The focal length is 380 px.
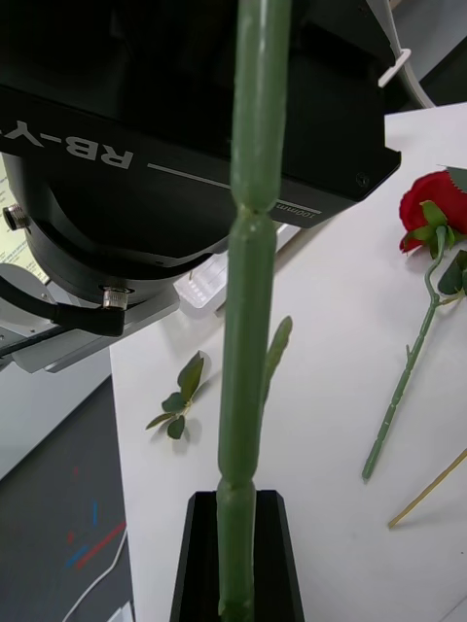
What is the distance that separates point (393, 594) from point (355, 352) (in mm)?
204

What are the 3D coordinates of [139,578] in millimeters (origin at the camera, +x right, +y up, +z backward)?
(-87, -262, -372)

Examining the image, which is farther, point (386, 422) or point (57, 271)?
point (386, 422)

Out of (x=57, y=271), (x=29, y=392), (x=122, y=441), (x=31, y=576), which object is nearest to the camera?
(x=57, y=271)

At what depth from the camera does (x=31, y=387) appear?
242.8 cm

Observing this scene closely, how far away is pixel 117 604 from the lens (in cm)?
132.2

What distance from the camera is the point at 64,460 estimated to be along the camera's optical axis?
2257 mm

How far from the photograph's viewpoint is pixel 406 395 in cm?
31.9

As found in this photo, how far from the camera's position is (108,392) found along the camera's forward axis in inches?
97.69

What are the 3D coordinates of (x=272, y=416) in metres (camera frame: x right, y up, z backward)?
(0.046, -0.109, -0.400)

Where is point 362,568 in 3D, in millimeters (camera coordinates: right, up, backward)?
(91, -174, -256)

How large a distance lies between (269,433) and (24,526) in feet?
7.437

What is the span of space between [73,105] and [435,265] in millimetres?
397

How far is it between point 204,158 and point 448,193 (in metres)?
0.361

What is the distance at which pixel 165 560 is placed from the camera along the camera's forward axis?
0.366 m

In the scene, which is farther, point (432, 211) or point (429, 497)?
point (432, 211)

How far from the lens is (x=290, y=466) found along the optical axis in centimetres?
34.6

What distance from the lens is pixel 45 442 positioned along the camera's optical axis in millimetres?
2593

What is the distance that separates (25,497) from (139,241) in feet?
8.835

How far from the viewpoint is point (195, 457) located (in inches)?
17.18

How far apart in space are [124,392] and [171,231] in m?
0.592

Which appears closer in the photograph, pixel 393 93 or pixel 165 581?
pixel 165 581

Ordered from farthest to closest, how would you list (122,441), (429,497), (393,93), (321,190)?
1. (393,93)
2. (122,441)
3. (429,497)
4. (321,190)
